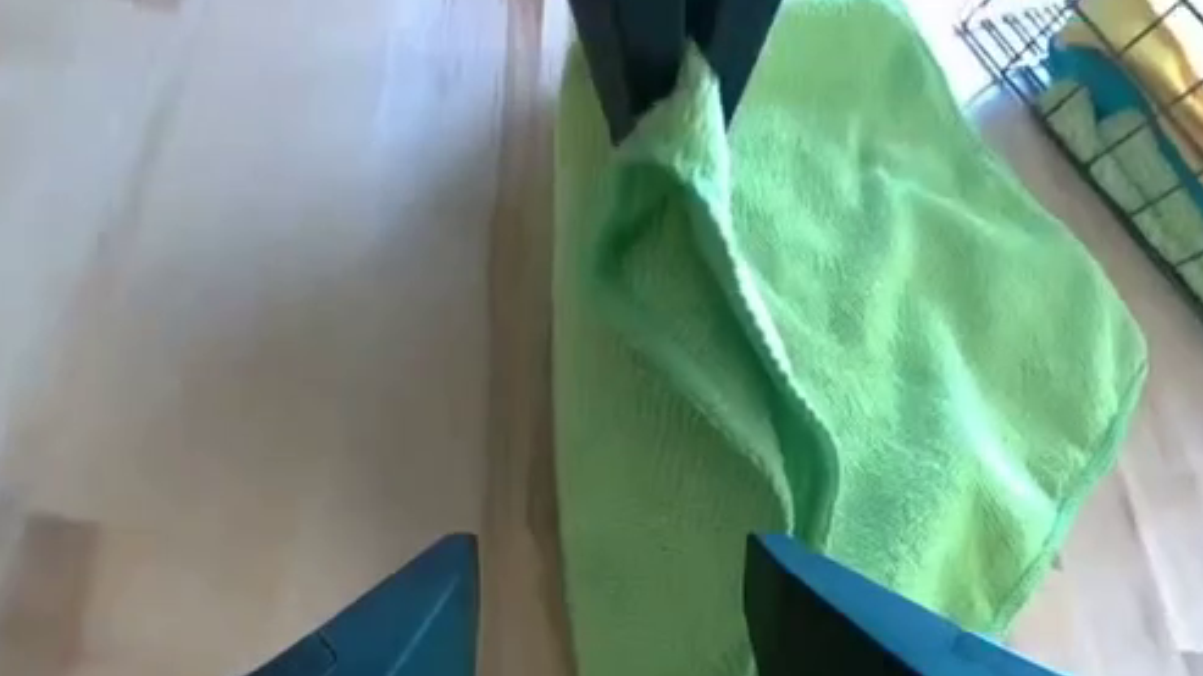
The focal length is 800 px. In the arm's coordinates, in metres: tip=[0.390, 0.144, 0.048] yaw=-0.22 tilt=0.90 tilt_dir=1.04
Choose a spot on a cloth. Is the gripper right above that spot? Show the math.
Cloth: at (1099, 113)
Where the gripper would land: (491, 648)
Offset right in the picture ≈ 0.258 m
Offset up in the picture ≈ 0.243 m
Picture right, in the arm's axes = (cos(yaw), sin(yaw)) = (cos(-0.22), sin(-0.22)) = (0.976, -0.218)
Picture up, in the arm's axes = (-sin(yaw), cos(yaw)) = (0.218, 0.976)
Move = offset right · picture right + offset up · picture up = 0.258 · (0.976, -0.218) + 0.243 · (0.218, 0.976) = (0.305, 0.181) m
Goal = tip + move = (0.390, 0.144) + (0.305, 0.181) = (0.695, 0.325) m
Distance to move = √(0.305² + 0.181²) = 0.355 m
Lined up (within 0.02 m)? 0.355 ≥ 0.02, so no
